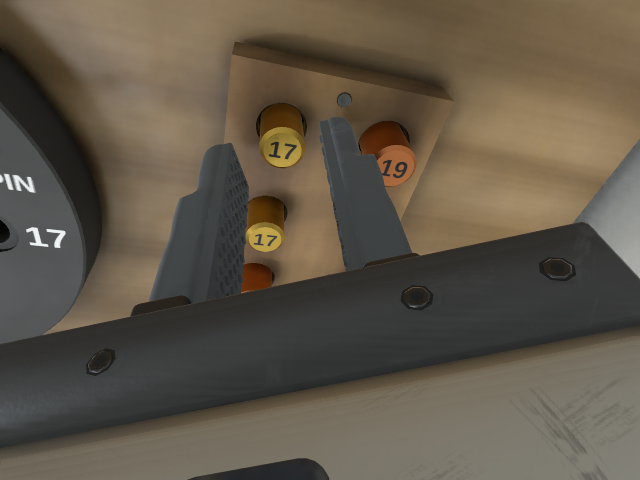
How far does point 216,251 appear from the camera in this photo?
0.102 meters

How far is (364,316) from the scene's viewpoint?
0.060m

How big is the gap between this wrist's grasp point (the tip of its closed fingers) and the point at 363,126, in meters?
0.040

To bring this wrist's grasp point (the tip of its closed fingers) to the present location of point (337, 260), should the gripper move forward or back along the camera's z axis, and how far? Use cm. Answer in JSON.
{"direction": "forward", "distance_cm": 6.7}

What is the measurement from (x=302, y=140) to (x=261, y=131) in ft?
0.054

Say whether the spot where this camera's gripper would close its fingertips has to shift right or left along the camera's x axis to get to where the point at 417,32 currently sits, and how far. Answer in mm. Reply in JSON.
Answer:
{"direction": "right", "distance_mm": 52}

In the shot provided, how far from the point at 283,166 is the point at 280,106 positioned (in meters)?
0.025

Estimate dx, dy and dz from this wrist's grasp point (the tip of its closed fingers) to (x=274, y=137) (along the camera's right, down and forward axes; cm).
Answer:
(-0.2, -0.6, -0.3)

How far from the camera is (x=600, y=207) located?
242mm

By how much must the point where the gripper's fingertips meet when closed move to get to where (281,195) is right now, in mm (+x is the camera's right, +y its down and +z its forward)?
(-4, 11, 37)

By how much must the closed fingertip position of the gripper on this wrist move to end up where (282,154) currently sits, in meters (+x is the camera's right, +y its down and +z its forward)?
(0.000, -0.001, 0.002)

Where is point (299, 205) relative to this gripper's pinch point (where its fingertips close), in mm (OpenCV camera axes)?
(4, 15, 41)

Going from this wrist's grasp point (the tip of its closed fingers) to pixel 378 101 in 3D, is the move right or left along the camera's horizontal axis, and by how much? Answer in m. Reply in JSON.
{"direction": "right", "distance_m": 0.037}

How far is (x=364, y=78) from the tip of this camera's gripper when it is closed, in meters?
0.046

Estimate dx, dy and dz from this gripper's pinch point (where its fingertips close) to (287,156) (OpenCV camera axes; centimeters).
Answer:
(0.2, 0.0, 0.2)

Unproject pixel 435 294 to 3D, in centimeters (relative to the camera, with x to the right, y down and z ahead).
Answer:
(1.7, 0.8, 6.1)

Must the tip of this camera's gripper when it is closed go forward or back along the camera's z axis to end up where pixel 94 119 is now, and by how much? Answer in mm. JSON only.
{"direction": "forward", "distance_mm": 22}

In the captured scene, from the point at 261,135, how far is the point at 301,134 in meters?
0.015

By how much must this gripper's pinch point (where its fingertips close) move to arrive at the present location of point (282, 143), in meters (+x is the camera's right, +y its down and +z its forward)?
(0.000, -0.004, -0.001)

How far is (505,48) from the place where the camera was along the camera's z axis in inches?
6.59
